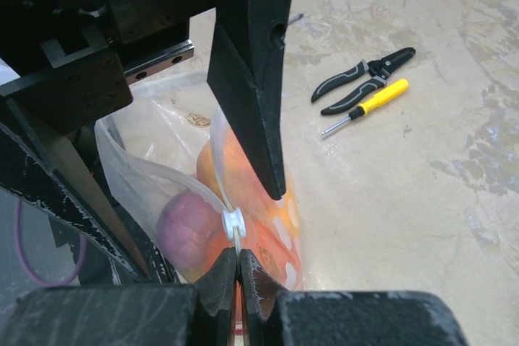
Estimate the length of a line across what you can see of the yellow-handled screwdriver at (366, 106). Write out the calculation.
Actual size ≈ 14.4 cm
Edges: (322, 134), (407, 82)
Apparent size = √((407 − 322)² + (134 − 82)²) = 100 px
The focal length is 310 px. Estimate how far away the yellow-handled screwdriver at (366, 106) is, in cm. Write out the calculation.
Depth = focal length × actual size / apparent size = 310 × 14.4 / 100 = 44.6 cm
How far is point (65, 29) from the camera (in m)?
0.11
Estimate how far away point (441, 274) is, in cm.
36.5
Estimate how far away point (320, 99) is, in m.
0.47
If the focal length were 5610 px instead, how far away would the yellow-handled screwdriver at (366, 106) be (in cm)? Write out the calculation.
Depth = focal length × actual size / apparent size = 5610 × 14.4 / 100 = 807.8 cm
